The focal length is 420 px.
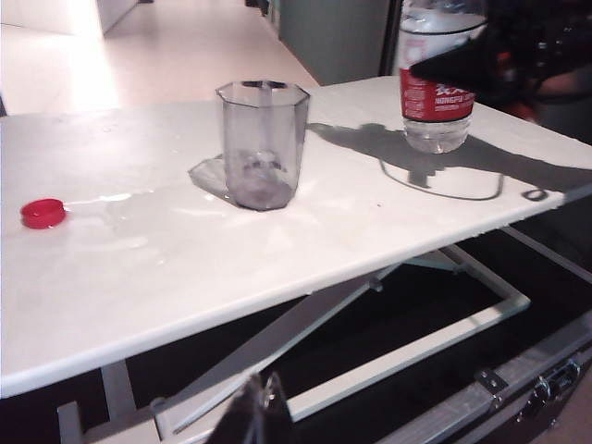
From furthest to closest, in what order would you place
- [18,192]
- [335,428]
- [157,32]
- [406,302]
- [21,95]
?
[157,32]
[21,95]
[406,302]
[335,428]
[18,192]

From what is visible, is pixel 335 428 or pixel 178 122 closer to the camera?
pixel 335 428

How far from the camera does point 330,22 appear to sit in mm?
3018

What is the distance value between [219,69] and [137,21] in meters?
2.286

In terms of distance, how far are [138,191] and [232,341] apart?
0.221 metres

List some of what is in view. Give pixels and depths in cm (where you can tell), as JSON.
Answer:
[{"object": "clear faceted mug", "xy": [263, 142]}, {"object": "bottle", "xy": [437, 97], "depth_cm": 42.6}]

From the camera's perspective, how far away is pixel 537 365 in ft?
1.832

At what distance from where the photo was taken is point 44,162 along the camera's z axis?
46.1 cm

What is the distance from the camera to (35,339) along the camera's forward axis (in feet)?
0.859

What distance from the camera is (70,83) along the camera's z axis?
10.345 feet

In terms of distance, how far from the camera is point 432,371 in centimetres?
54.7

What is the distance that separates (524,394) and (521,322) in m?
0.109

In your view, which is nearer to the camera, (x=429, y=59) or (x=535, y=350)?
(x=429, y=59)

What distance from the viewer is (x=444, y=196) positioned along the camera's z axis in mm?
441

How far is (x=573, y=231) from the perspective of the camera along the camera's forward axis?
50.66 inches

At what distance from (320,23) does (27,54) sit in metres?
2.641

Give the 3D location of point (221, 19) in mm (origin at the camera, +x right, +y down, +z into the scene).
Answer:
(-1090, -2689, 5582)

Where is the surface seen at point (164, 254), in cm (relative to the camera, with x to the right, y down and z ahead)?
(-11.2, 2.6, 33.8)
